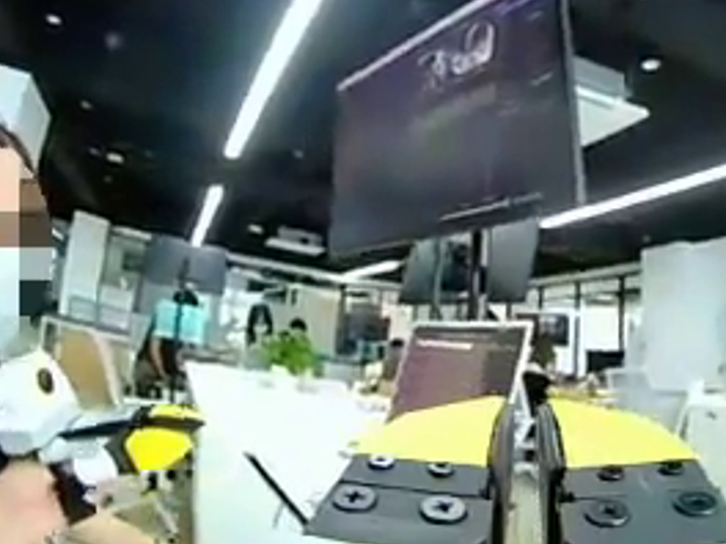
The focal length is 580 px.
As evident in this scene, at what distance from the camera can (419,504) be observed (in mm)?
80

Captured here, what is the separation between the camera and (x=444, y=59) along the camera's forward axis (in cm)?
86.8

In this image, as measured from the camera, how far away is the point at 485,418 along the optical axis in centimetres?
10.3

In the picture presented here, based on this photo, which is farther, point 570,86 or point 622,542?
point 570,86

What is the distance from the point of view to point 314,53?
3.545 meters

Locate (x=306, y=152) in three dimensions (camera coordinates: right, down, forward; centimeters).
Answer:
(-50.4, -100.8, 496.6)

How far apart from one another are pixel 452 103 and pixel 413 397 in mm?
489

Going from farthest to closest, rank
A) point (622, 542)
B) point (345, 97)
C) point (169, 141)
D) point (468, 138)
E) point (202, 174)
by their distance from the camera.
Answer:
point (202, 174) > point (169, 141) > point (345, 97) > point (468, 138) > point (622, 542)

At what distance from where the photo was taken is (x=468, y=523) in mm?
76

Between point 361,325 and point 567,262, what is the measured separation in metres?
2.136

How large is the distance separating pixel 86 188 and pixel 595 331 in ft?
17.810

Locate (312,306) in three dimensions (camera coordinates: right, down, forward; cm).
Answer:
(-47.8, 32.5, 540.1)

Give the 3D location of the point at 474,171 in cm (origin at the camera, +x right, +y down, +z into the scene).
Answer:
(15.5, -14.0, 79.1)

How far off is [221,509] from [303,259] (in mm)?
3897

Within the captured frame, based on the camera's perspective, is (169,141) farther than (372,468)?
Yes

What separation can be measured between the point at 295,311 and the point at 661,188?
11.248 feet

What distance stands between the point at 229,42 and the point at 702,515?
3919 millimetres

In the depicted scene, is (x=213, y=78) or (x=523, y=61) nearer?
(x=523, y=61)

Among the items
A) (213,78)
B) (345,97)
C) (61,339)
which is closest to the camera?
(345,97)

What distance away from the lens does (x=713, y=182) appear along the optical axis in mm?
4230

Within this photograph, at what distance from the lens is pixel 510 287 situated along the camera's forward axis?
199.2cm

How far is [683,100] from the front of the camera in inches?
128.29

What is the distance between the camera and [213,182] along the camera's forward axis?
18.942 feet
